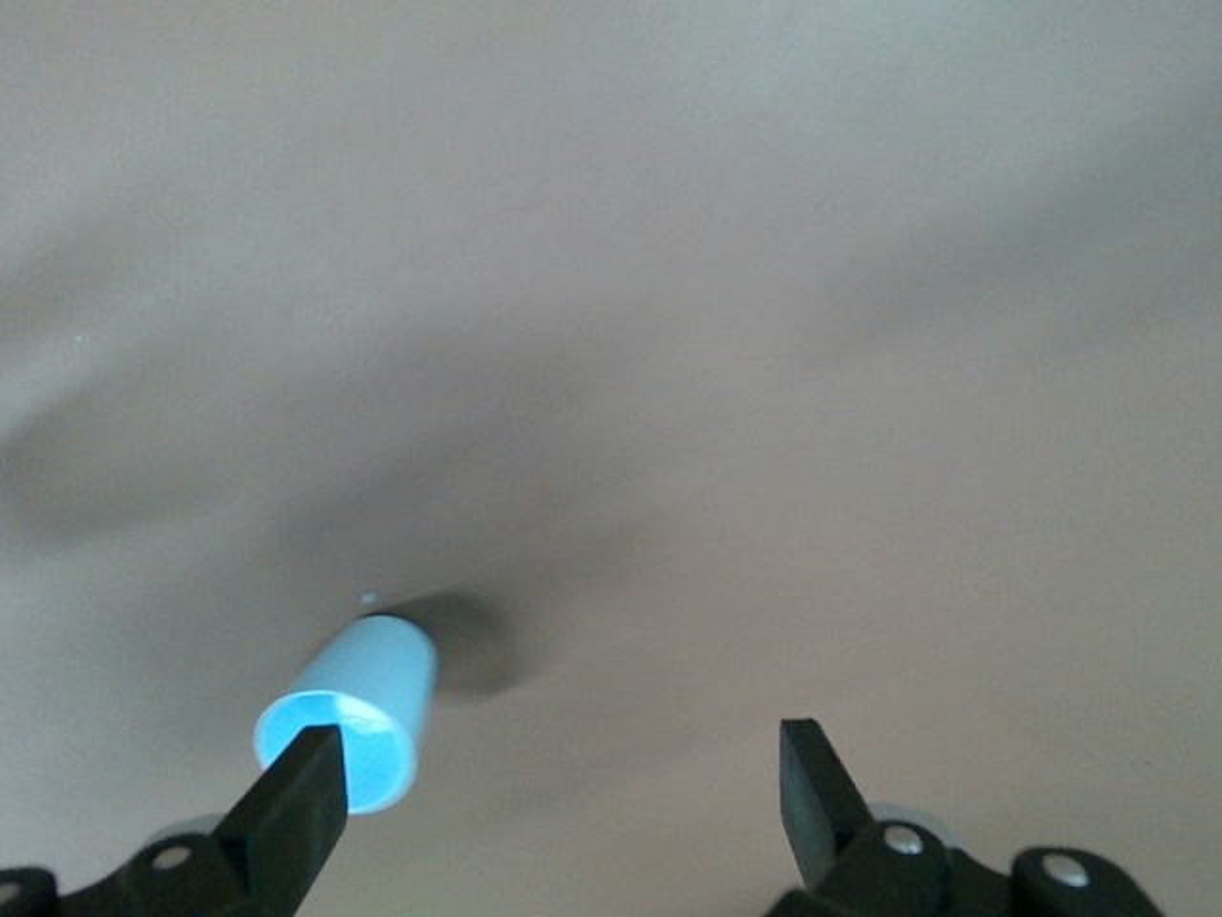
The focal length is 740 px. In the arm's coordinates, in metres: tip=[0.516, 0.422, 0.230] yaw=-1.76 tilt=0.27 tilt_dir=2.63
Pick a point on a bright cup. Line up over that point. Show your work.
Bright cup: pixel (367, 686)
Spot straight below the gripper: (628, 416)
Error right in the image ≈ -0.122 m
Error up in the image ≈ -0.113 m
Image right, in the arm's axes = (cos(yaw), sin(yaw)) = (cos(-1.76), sin(-1.76)) = (-0.188, -0.982)
Image up, in the arm's axes = (-sin(yaw), cos(yaw)) = (0.982, -0.188)
Move = error right * image right + error up * image up = -0.122 * (-0.188, -0.982) + (-0.113) * (0.982, -0.188) = (-0.088, 0.141) m
New position = tip + move = (0.516, 0.422) + (-0.088, 0.141) = (0.428, 0.563) m
Length of the move = sqrt((-0.088)^2 + 0.141^2) = 0.166 m
Lined up already (within 0.02 m)? 0.166 >= 0.02, so no
